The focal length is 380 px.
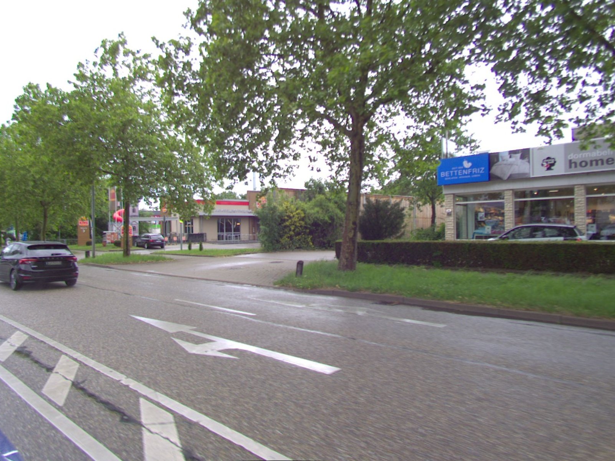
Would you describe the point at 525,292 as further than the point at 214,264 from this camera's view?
No

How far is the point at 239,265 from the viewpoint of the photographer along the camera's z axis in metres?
18.9

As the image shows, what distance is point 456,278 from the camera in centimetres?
1015

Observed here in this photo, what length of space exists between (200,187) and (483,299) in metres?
20.0

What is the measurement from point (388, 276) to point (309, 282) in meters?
2.26

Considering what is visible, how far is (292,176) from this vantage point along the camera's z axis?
17.7 meters

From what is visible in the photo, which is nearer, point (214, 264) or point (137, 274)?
point (137, 274)

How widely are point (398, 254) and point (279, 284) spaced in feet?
19.4

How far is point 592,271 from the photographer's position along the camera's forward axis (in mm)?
11884

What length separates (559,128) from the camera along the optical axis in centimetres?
1299

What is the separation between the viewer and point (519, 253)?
1301 centimetres

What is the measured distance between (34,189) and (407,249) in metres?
30.1

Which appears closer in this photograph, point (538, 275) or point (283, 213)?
point (538, 275)

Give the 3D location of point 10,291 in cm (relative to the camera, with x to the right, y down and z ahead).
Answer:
(-880, 177, 1082)

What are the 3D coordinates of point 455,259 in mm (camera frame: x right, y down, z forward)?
(5404, 1033, 14442)

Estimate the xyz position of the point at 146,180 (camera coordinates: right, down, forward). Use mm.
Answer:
(-8734, -2649, 20230)

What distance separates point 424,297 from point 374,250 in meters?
7.49

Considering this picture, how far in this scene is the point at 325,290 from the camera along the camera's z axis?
1055cm

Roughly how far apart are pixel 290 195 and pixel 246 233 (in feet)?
67.4

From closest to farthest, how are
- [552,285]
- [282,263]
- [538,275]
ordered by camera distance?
[552,285] < [538,275] < [282,263]

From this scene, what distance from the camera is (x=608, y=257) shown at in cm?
1165

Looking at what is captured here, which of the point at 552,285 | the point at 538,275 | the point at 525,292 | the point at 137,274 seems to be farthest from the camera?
the point at 137,274

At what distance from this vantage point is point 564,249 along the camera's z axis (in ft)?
39.9
